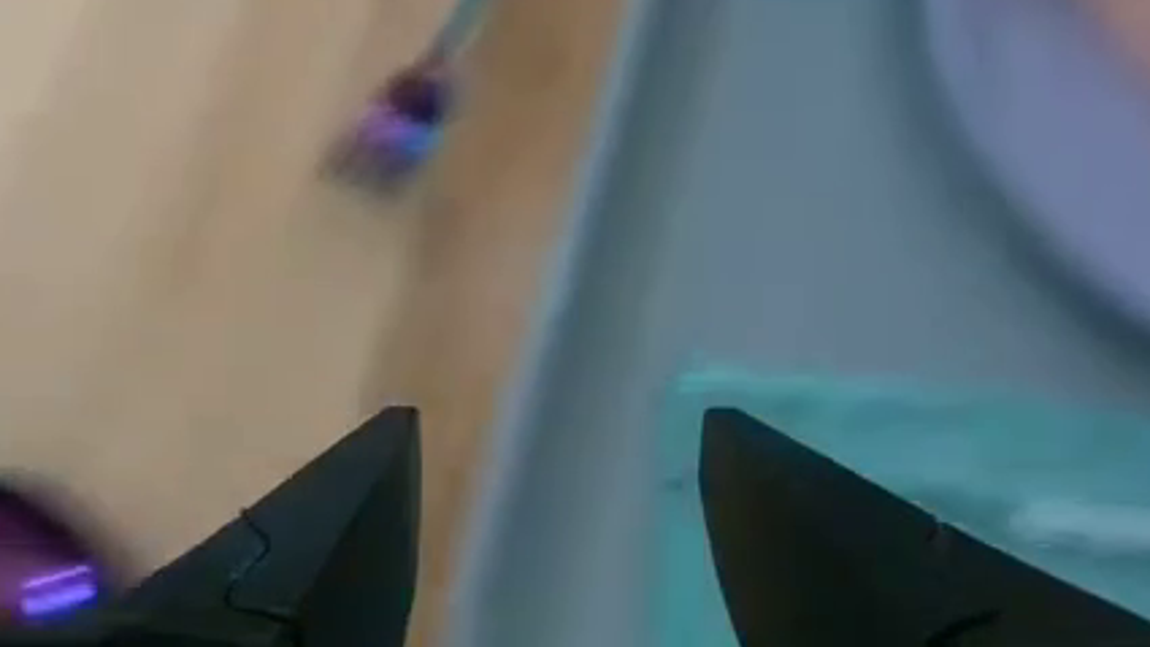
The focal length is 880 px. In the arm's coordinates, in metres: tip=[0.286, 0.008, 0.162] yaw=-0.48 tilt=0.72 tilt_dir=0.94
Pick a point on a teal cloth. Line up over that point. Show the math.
Teal cloth: at (970, 453)
Where the gripper would land: (465, 556)
Offset right in the picture ≈ 0.167 m
Offset up in the picture ≈ 0.034 m
Picture right, in the arm's axes = (cos(yaw), sin(yaw)) = (cos(-0.48), sin(-0.48)) = (0.887, -0.462)
Picture up, in the arm's axes = (-sin(yaw), cos(yaw)) = (0.462, 0.887)
Move = offset right · picture right + offset up · picture up = 0.167 · (0.887, -0.462) + 0.034 · (0.462, 0.887) = (0.164, -0.047) m
Goal = tip + move = (0.286, 0.008) + (0.164, -0.047) = (0.450, -0.039) m
Length of the move = √(0.164² + (-0.047)²) = 0.171 m
Lined up to begin with (within 0.02 m)? 0.171 ≥ 0.02, so no
